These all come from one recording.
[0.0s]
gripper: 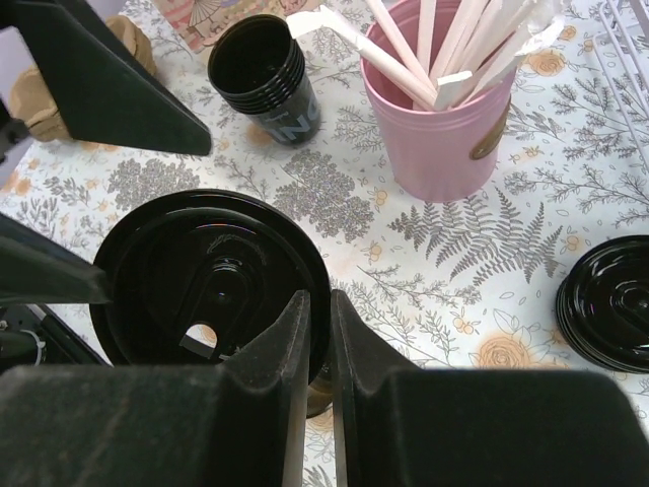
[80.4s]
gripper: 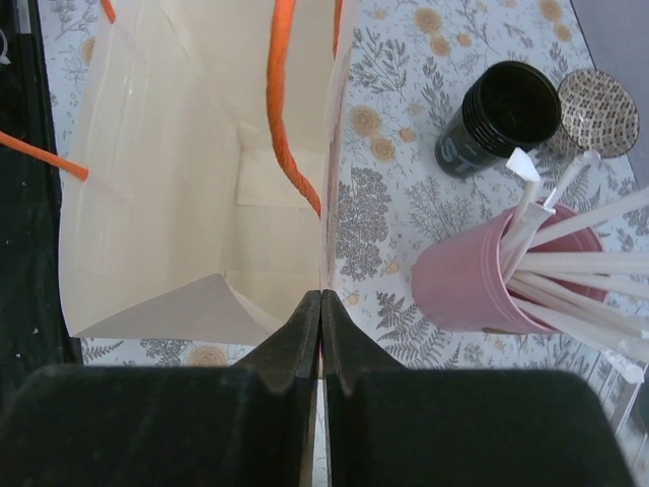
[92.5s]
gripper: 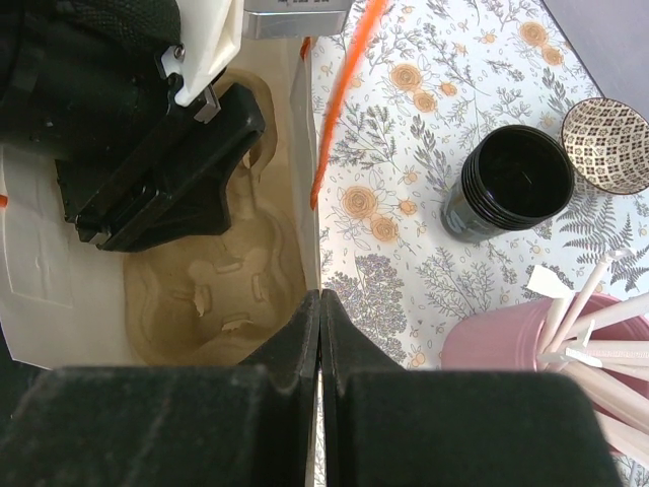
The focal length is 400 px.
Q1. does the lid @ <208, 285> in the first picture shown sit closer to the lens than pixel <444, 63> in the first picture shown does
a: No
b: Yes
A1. b

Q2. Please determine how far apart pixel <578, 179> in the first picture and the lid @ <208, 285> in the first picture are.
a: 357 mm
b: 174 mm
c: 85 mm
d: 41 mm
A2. a

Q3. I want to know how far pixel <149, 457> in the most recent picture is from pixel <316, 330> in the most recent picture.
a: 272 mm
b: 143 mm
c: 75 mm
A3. c

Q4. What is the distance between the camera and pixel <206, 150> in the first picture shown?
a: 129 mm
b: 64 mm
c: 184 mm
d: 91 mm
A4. c

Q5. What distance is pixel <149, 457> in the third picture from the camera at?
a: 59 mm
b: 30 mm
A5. b

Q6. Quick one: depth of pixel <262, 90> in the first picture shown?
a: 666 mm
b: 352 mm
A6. b

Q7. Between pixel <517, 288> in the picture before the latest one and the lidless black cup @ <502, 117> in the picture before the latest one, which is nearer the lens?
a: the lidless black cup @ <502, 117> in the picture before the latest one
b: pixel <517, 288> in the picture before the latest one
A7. b

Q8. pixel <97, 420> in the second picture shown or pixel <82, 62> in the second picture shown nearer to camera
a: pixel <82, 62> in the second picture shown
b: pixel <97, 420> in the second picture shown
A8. b

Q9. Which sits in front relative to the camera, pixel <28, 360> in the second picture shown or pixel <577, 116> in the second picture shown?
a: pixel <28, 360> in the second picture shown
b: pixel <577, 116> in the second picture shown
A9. a

